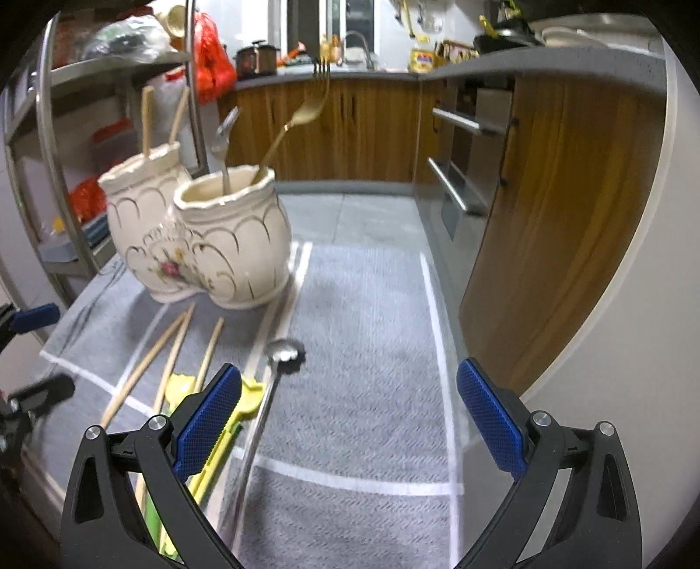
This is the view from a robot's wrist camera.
Operator: Please compare the point at (347, 129) and the point at (572, 370) and say which is nearer to the camera.
Robot: The point at (572, 370)
Operator: What's the distance from my viewpoint to the point at (303, 155)? Roughly is fine. Spell it out.
Robot: Fifty-seven inches
Operator: camera to the point at (469, 277) distance pls
Roughly is fine. Spell it out.
Robot: Twenty-six inches
Operator: which is deeper the point at (509, 138) or the point at (162, 296)
Robot: The point at (509, 138)
Operator: How far does the camera sit from the point at (378, 131)? Roughly is fine. Spell it out.
Robot: Fifty-two inches
